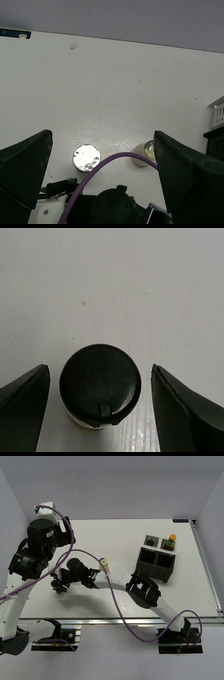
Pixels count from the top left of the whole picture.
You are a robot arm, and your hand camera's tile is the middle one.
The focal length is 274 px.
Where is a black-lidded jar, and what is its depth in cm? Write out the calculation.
Pixel: (99, 384)
Edge pixels: (90, 345), (109, 425)
Size in the image = √((109 − 90)² + (425 − 345)²) = 82 px
True size ≈ 4.1 cm
Depth = focal length × true size / size in the image = 274 × 4.1 / 82 = 13.7 cm
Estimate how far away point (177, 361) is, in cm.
25.4
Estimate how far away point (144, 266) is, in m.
0.290
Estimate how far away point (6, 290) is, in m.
0.260
